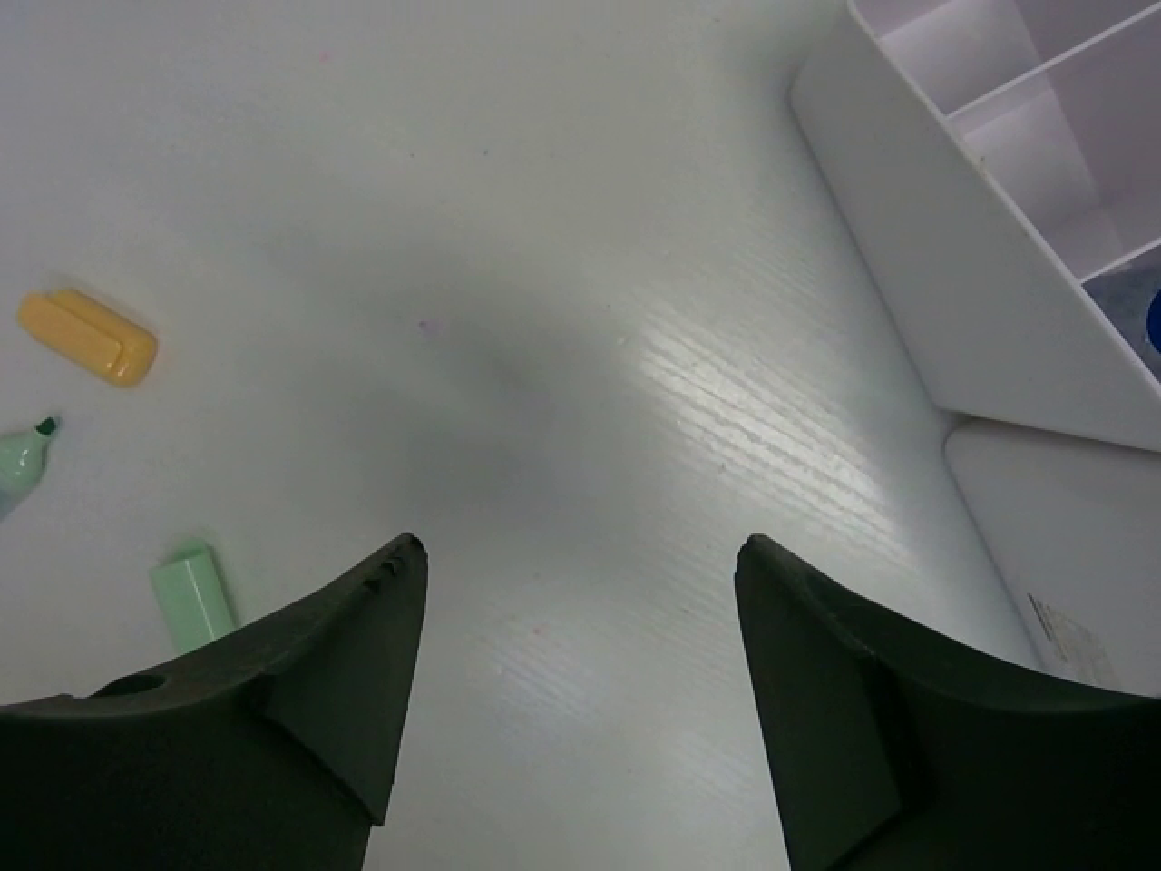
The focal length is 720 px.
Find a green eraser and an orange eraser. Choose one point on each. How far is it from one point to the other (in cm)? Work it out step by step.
Green eraser: at (187, 585), depth: about 28.0 cm
Orange eraser: at (69, 322), depth: about 26.7 cm
Difference in the image plane: about 10.9 cm
Depth difference = 28.0 - 26.7 = 1.3 cm
Straight-line distance = sqrt(difference in the image plane^2 + depth difference^2) = sqrt(10.9^2 + 1.3^2) = 11.0 cm
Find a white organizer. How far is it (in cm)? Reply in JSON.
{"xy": [985, 131], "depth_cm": 26.7}
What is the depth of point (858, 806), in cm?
8.4
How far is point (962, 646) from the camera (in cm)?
8.7
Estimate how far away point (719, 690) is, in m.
0.292
